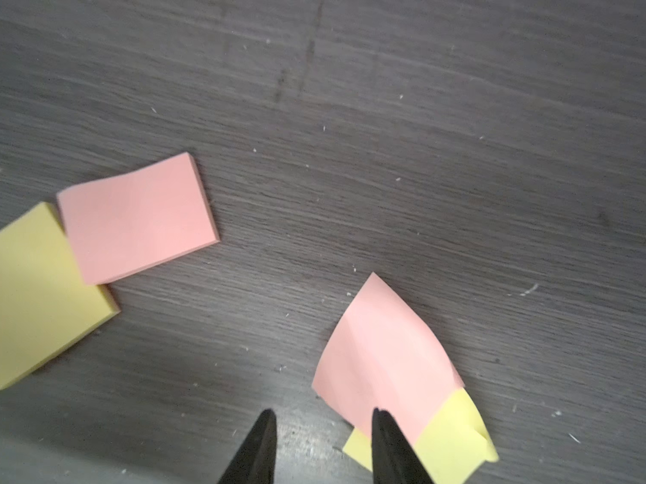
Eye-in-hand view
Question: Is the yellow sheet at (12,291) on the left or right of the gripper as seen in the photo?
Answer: Left

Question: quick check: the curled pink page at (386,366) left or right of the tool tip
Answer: Right

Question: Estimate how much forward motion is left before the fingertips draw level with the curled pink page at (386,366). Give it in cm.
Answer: 6.5 cm

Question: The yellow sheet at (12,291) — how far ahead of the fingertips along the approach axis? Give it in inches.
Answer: 3.2 in

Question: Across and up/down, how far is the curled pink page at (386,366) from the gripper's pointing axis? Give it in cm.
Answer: Right 3.3 cm, down 4.2 cm

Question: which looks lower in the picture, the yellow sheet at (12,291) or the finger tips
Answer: The finger tips

